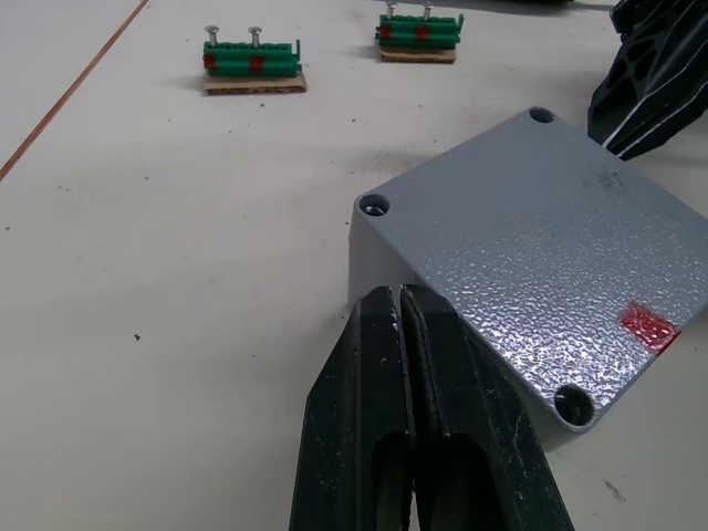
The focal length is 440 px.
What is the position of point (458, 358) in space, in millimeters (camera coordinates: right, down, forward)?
(17, 15, 71)

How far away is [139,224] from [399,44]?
174mm

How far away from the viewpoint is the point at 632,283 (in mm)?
103

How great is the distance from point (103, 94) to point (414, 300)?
207mm

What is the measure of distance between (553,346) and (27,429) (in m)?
0.146

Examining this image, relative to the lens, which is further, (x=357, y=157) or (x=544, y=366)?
(x=357, y=157)

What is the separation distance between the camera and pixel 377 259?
112 millimetres

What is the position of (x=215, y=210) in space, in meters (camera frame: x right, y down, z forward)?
(-0.057, -0.022, 0.176)

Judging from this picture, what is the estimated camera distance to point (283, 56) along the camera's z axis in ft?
0.713

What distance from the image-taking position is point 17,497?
0.116m

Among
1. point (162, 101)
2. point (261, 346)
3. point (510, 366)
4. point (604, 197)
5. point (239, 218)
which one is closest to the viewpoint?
point (510, 366)

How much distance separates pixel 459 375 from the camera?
0.066 meters

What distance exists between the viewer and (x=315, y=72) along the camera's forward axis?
0.236 metres

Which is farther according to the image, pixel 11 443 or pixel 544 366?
pixel 11 443

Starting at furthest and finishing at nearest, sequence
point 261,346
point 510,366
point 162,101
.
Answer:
point 162,101 > point 261,346 > point 510,366

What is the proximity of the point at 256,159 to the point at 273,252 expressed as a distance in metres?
0.053

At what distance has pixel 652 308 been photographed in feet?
0.332

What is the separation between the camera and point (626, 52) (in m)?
0.151

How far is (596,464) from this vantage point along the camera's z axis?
132 mm

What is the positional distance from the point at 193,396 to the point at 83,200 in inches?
3.92

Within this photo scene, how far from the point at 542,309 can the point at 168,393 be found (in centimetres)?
11.0

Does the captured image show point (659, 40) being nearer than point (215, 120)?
Yes

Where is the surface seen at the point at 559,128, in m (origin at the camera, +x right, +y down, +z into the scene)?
(0.062, -0.041, 0.131)
